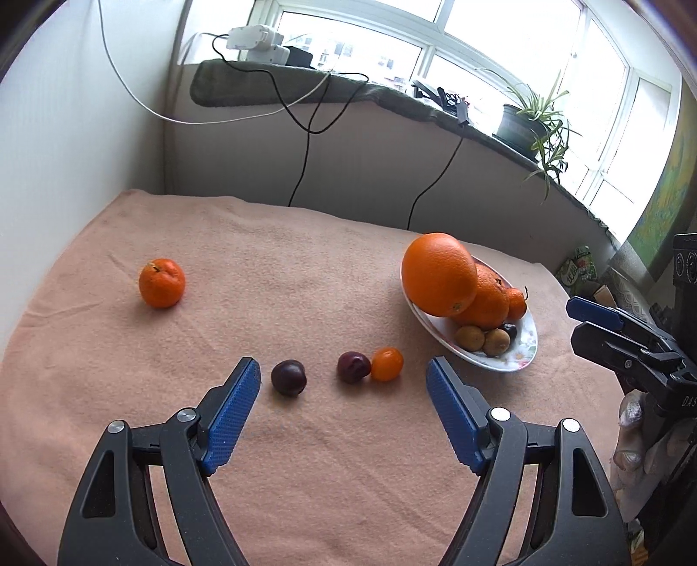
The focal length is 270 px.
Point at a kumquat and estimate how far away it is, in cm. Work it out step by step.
Position in the image: (387, 363)
Edges: (386, 382), (388, 347)
Apparent span = sqrt((388 - 386)^2 + (382 - 347)^2) = 35 px
True span: about 2.7 cm
Depth = focal length * true span / apparent span = 270 * 2.7 / 35 = 20.8 cm
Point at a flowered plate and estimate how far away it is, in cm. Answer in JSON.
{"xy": [525, 348], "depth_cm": 23.3}
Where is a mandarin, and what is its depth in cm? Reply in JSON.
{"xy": [161, 283], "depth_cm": 17.3}
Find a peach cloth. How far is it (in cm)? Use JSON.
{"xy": [305, 479], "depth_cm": 12.9}
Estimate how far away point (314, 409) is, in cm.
16.7
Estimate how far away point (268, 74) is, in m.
0.314
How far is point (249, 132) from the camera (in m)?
0.378
